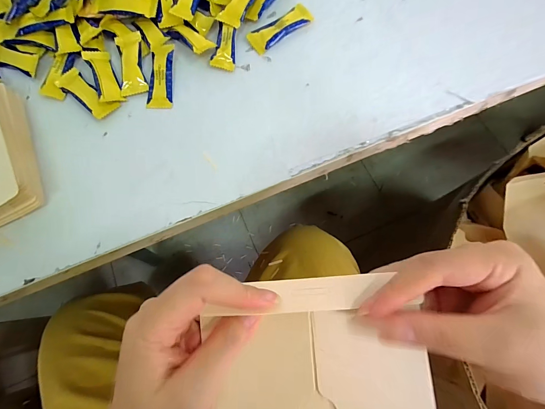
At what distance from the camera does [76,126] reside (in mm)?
269

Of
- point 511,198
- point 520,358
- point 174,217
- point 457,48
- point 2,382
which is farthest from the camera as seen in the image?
point 2,382

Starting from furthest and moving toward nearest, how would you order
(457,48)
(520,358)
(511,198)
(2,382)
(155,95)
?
(2,382), (511,198), (457,48), (155,95), (520,358)

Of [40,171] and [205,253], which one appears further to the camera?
[205,253]

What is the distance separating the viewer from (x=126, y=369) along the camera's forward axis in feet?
0.466

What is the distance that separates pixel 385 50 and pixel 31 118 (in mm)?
357

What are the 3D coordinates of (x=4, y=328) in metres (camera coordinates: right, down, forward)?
(-0.499, 0.230, 0.520)

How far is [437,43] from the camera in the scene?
1.013ft

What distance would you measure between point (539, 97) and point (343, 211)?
2.693 feet

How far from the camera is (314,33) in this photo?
304 mm

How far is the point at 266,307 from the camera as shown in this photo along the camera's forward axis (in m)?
0.163

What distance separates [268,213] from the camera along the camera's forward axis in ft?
3.257

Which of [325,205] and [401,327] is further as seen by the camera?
[325,205]

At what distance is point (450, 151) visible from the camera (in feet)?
3.566

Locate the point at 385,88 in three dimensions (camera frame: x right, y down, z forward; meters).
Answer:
(0.104, -0.109, 0.287)

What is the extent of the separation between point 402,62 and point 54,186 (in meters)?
0.345

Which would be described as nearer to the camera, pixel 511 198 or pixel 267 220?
pixel 511 198

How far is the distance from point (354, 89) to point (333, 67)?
32 millimetres

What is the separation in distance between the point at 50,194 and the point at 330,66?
28.6cm

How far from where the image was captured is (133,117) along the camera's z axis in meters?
0.273

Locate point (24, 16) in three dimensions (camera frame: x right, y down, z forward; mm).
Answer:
(-252, -191, 270)

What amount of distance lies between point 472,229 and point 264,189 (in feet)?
1.636

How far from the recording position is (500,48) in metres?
0.310
